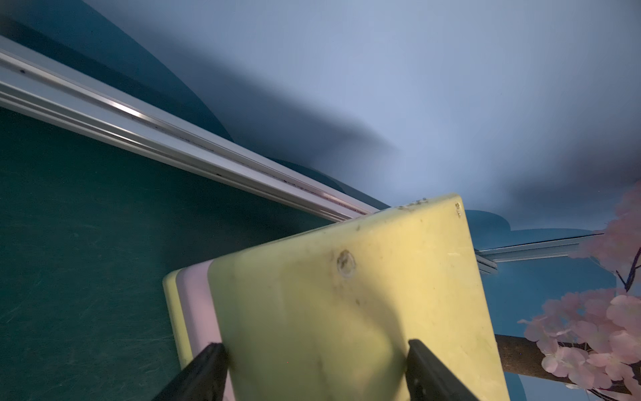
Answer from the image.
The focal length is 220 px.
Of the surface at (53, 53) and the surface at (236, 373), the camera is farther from the surface at (53, 53).
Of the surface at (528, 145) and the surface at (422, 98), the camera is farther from the surface at (528, 145).
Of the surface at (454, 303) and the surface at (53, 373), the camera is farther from the surface at (53, 373).
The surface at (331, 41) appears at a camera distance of 16.7 cm.
